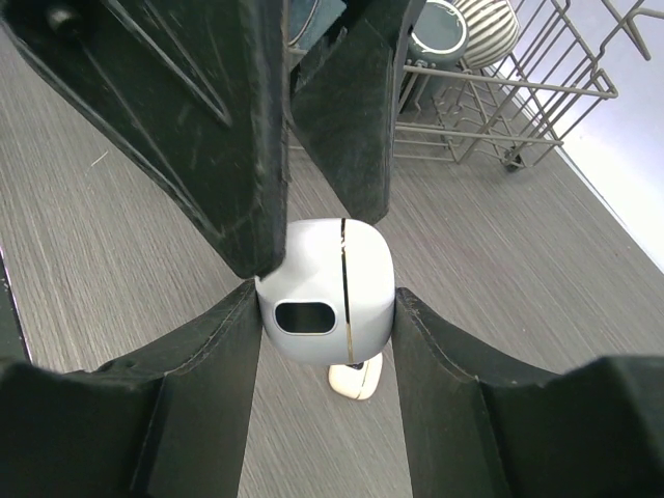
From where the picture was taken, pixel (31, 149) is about 0.40 m away.
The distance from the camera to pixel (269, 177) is 0.09 m.
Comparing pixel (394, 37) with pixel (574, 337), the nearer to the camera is pixel (394, 37).
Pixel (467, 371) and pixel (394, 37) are 0.13 m apart.
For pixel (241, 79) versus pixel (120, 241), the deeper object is pixel (120, 241).
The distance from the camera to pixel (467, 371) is 0.07 m.
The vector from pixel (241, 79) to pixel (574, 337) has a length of 0.50 m.
